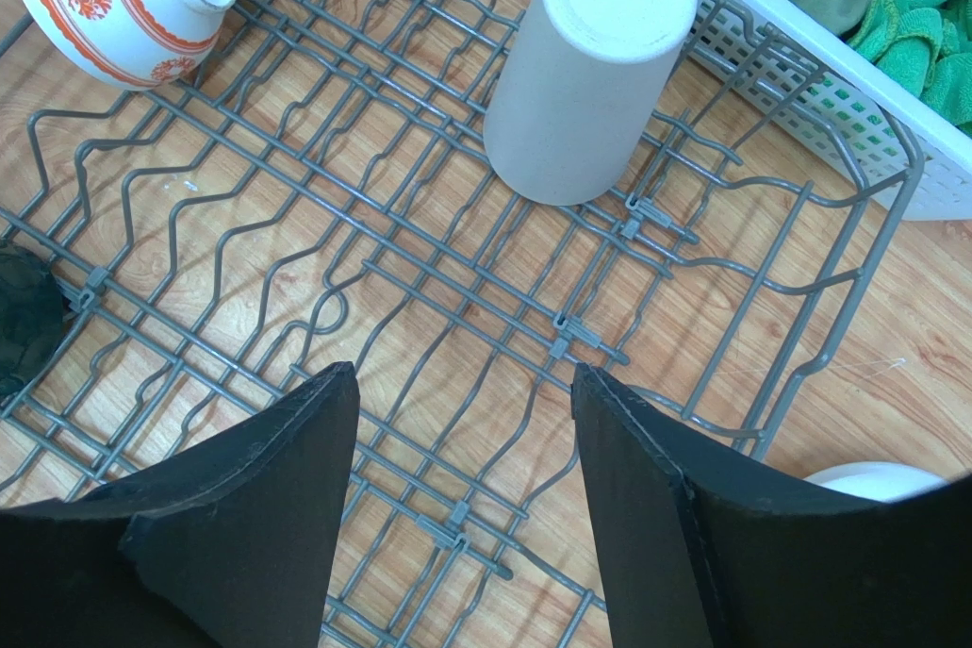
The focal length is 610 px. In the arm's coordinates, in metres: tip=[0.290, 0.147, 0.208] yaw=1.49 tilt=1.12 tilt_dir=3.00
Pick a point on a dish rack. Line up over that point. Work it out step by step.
Dish rack: pixel (377, 262)
Spot straight below the gripper: (428, 420)
Offset right in the image ≈ -0.030 m
Offset up in the image ≈ 0.090 m
Image right, in the arm's axes = (cos(yaw), sin(yaw)) = (cos(1.49), sin(1.49)) = (0.081, 0.997)
Image up, in the arm's axes = (-sin(yaw), cos(yaw)) = (-0.997, 0.081)
Move = offset right · image right + offset up · image up = -0.030 · (0.081, 0.997) + 0.090 · (-0.997, 0.081) = (-0.092, -0.023) m
Target = tip + move = (0.290, 0.147) + (-0.092, -0.023) = (0.198, 0.124) m
Length of the move = √((-0.092)² + (-0.023)²) = 0.095 m
Already lined up (within 0.02 m)? 0.095 ≥ 0.02, so no
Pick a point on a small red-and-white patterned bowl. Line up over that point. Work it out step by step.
Small red-and-white patterned bowl: pixel (130, 22)
Spot straight below the gripper: (428, 420)
Offset right in the image ≈ -0.145 m
Offset up in the image ≈ 0.176 m
Image right, in the arm's axes = (cos(yaw), sin(yaw)) = (cos(1.49), sin(1.49)) = (0.081, 0.997)
Image up, in the arm's axes = (-sin(yaw), cos(yaw)) = (-0.997, 0.081)
Move = offset right · image right + offset up · image up = -0.145 · (0.081, 0.997) + 0.176 · (-0.997, 0.081) = (-0.187, -0.130) m
Target = tip + move = (0.290, 0.147) + (-0.187, -0.130) = (0.103, 0.017) m
Length of the move = √((-0.187)² + (-0.130)²) = 0.228 m
Already lined up (within 0.02 m)? 0.228 ≥ 0.02, so no
